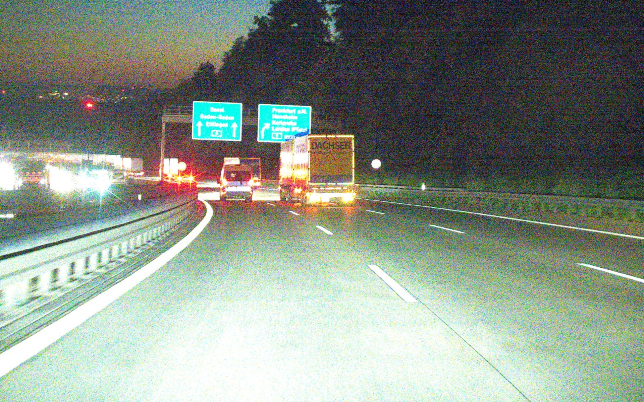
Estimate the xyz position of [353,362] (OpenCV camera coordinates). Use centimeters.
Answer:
(28, 140, 977)

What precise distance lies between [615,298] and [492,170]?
55.8 metres

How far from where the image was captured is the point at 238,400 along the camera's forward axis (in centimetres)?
810

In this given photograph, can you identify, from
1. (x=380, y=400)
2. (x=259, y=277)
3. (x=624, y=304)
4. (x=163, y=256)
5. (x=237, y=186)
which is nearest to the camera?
(x=380, y=400)

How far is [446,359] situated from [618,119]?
4390cm

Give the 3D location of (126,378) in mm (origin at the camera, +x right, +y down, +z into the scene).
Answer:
(-1514, 1410, 8979)

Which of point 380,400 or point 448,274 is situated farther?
point 448,274

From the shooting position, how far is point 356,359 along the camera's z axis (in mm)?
9891

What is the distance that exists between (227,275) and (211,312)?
4.93 m

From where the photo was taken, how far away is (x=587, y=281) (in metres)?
17.4

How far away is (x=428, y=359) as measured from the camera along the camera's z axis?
9906 mm

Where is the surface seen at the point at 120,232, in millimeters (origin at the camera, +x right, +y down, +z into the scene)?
(-3382, 612, 19550)

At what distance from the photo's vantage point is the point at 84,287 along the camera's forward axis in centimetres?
1646

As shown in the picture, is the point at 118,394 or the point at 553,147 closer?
the point at 118,394

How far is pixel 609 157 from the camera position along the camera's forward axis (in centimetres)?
5338

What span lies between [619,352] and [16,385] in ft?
17.1

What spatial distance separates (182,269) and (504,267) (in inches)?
222

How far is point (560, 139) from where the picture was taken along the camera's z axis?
64.2 m

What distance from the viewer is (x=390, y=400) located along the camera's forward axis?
8.11 metres

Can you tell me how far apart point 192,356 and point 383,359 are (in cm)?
167

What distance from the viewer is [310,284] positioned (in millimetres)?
16979

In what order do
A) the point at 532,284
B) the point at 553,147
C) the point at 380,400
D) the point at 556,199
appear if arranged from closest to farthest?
the point at 380,400 < the point at 532,284 < the point at 556,199 < the point at 553,147

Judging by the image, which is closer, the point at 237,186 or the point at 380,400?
the point at 380,400
